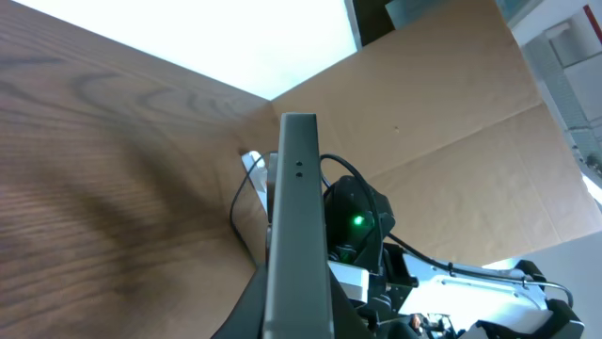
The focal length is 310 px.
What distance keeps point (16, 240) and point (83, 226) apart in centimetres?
5.7

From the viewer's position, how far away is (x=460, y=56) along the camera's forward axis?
92.5 centimetres

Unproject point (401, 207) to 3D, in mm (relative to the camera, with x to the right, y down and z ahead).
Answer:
(329, 128, 1028)

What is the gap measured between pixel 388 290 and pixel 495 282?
0.14 metres

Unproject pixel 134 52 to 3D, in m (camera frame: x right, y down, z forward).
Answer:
(-0.285, -0.198, 0.513)

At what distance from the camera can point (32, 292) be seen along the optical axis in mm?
246

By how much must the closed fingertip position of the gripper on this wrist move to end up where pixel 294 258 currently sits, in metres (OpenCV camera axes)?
(-0.001, -0.012, -0.022)

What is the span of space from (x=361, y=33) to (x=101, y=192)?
36.07 inches

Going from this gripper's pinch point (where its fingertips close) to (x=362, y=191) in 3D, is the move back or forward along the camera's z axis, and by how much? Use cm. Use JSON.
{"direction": "forward", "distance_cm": 21.0}

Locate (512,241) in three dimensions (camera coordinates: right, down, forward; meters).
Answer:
(0.642, 0.221, 0.931)

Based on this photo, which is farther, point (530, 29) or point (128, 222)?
point (530, 29)

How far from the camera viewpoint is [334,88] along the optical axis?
3.482ft

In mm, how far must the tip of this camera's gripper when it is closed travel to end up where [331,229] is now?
202

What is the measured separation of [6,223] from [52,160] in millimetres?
79

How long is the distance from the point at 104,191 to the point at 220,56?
439 mm

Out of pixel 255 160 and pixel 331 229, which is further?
pixel 255 160

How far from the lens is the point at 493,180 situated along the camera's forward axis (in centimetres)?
93.3

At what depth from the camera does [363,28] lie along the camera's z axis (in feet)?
3.28

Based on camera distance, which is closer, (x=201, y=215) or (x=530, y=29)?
(x=201, y=215)

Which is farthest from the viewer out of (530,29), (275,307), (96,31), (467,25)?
(530,29)

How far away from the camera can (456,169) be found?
964mm

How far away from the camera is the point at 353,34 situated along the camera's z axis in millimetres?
897

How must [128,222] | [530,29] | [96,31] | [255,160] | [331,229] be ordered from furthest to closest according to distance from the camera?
[530,29] → [255,160] → [96,31] → [128,222] → [331,229]

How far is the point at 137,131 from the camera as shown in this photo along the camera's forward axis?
438 mm

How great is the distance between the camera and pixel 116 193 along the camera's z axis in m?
0.36

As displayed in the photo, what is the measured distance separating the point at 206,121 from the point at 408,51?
690 millimetres

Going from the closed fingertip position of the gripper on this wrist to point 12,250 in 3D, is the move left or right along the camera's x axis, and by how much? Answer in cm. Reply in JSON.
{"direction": "left", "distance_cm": 23.5}
